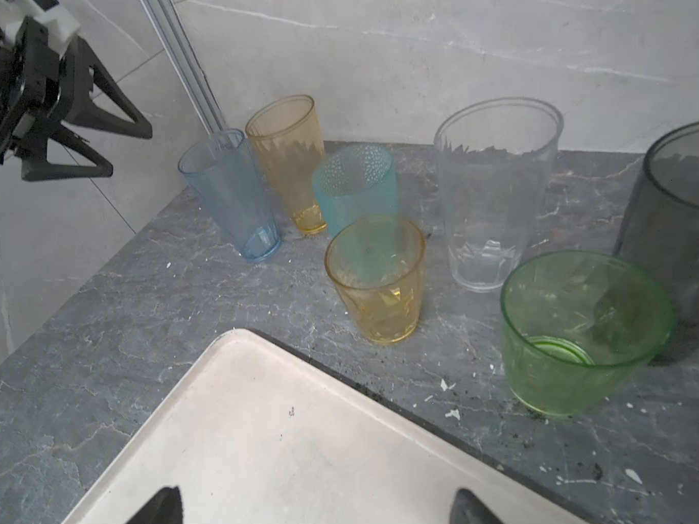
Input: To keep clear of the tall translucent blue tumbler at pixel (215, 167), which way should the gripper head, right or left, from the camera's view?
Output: right
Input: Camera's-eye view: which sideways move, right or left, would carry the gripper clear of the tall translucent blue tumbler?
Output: right
